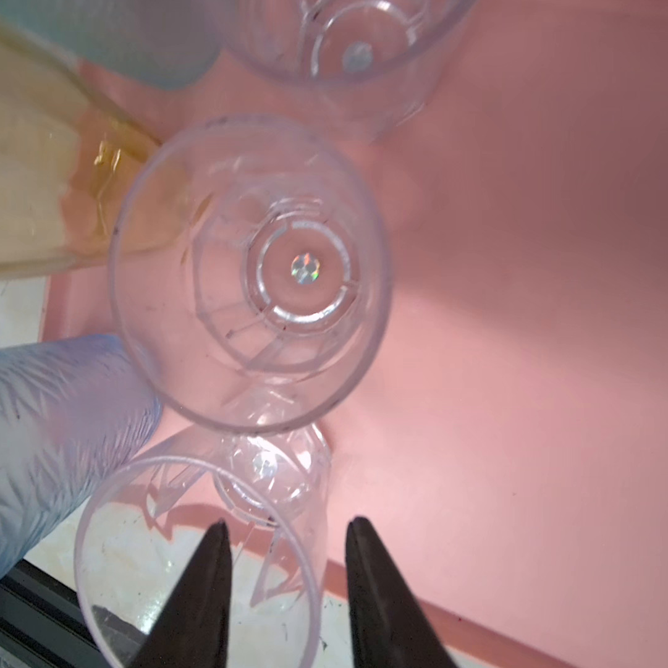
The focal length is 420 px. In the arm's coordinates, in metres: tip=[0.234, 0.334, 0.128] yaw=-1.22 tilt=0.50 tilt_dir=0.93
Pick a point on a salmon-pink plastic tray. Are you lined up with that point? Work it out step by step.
Salmon-pink plastic tray: pixel (615, 427)
Where the gripper would land: (348, 402)
Error right in the picture ≈ 0.112 m
Error up in the picture ≈ -0.003 m
Picture right, in the arm's axes = (cos(yaw), sin(yaw)) = (cos(-1.22), sin(-1.22)) = (0.344, -0.939)
Picture up, in the arm's axes = (-sin(yaw), cos(yaw)) = (0.939, 0.344)
Move = error right * picture right + error up * picture up = 0.112 * (0.344, -0.939) + (-0.003) * (0.939, 0.344) = (0.036, -0.106) m
Target = tip + move = (0.234, 0.334) + (0.036, -0.106) = (0.270, 0.228) m
Length of the move = sqrt(0.036^2 + (-0.106)^2) = 0.112 m
Lined up (within 0.02 m)? 0.112 >= 0.02, so no
